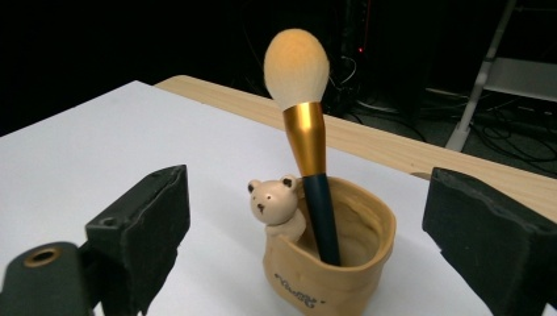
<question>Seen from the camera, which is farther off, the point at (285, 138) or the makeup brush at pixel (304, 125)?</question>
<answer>The point at (285, 138)</answer>
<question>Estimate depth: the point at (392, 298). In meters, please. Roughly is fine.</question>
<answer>0.21 m</answer>
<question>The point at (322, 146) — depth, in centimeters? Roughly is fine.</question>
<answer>19 cm</answer>
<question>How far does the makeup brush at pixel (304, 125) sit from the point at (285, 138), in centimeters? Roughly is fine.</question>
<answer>19 cm</answer>
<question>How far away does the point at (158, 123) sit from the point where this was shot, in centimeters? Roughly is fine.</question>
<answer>43 cm</answer>
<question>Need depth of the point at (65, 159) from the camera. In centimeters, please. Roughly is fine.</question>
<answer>38 cm</answer>
